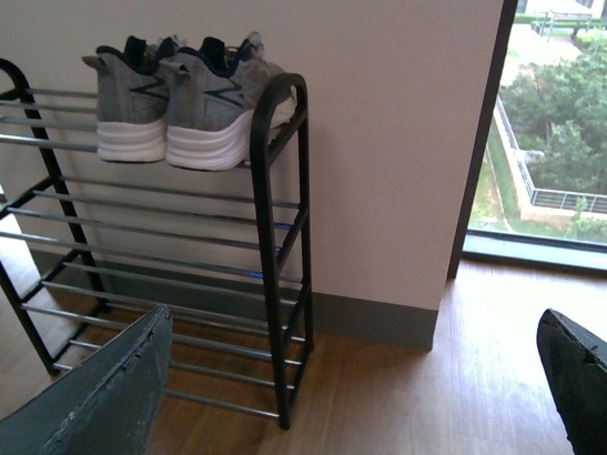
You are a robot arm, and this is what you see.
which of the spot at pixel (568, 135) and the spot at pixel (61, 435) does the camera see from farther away The spot at pixel (568, 135)
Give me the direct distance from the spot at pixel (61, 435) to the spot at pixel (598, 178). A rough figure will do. Approx. 49 inches
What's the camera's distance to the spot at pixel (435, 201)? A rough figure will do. Approx. 27 inches
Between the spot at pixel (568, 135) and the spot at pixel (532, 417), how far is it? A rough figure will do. Approx. 25 inches
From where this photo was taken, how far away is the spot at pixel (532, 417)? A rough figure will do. Approx. 31 inches
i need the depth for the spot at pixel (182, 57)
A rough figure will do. Approx. 18 inches
